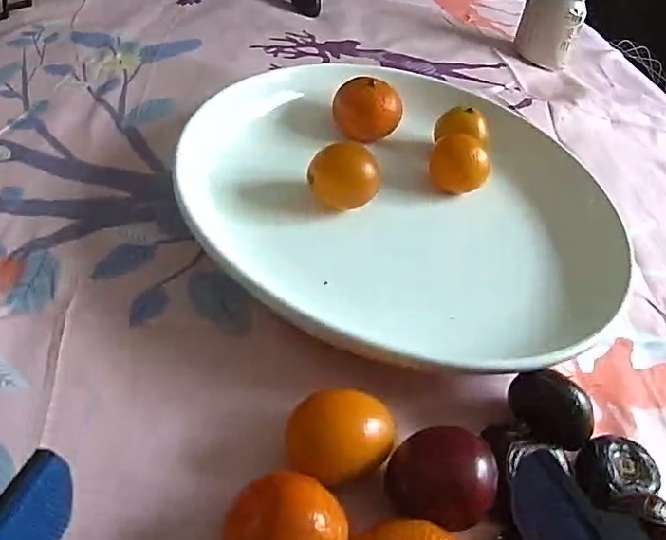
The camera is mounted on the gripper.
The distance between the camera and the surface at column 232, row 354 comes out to 244 mm.
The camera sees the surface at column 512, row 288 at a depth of 300 mm.
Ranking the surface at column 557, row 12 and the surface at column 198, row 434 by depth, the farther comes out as the surface at column 557, row 12.
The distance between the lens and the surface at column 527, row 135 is 379 mm.
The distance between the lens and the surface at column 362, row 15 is 579 mm.
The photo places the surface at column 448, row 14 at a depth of 633 mm.
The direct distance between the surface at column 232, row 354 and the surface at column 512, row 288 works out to 151 mm.
